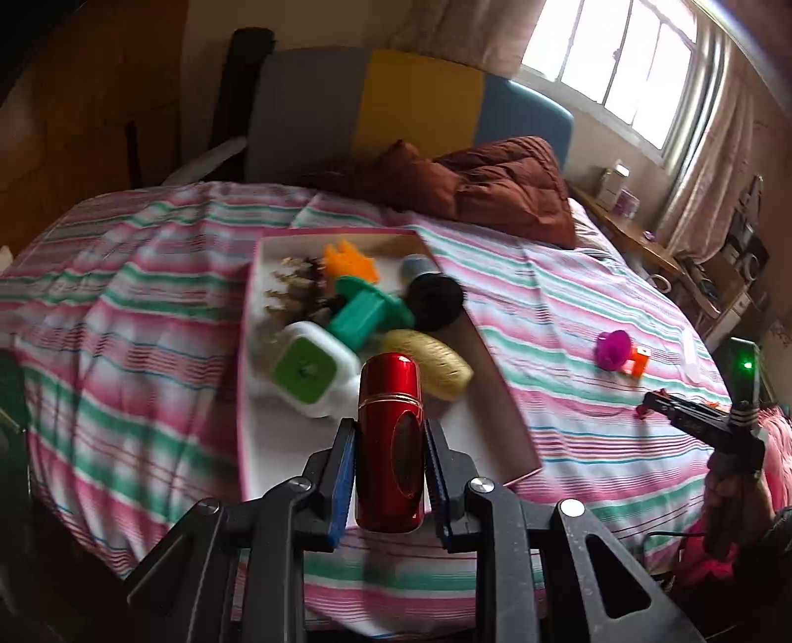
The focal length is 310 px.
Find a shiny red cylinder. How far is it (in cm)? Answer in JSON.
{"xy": [389, 445], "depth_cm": 9.9}
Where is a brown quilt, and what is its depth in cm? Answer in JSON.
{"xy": [507, 186], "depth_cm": 47.6}
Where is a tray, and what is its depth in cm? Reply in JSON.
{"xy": [482, 425], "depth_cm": 22.4}
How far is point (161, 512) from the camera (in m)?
0.131
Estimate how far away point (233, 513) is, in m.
0.064
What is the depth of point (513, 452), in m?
0.202
